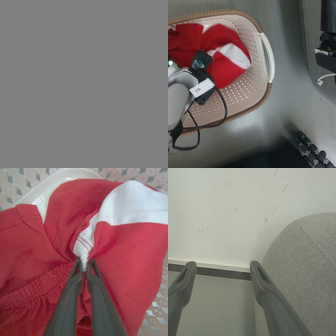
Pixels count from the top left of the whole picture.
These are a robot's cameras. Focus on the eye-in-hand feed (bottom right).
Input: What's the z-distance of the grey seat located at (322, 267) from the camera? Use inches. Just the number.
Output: 6.1
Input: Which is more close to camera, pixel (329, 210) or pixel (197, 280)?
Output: pixel (329, 210)
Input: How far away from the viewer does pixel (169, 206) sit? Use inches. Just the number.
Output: 15.0
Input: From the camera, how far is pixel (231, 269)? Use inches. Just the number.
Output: 19.2
